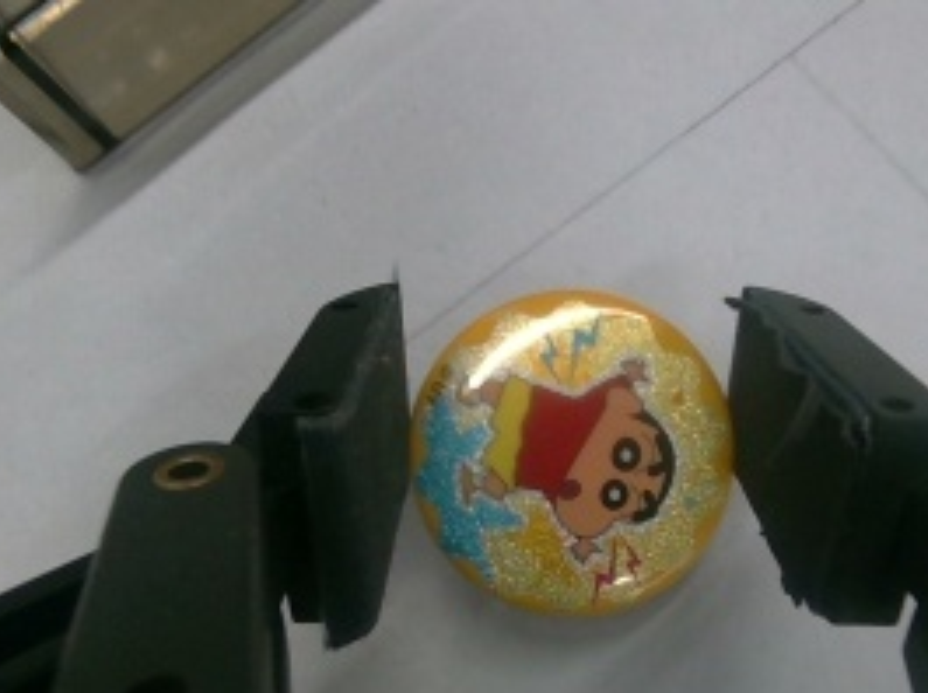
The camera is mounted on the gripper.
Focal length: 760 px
What's the distance from my viewpoint to the round yellow badge? (in millimetres)
Answer: 100
The round yellow badge less wide than 20mm?
Answer: No.
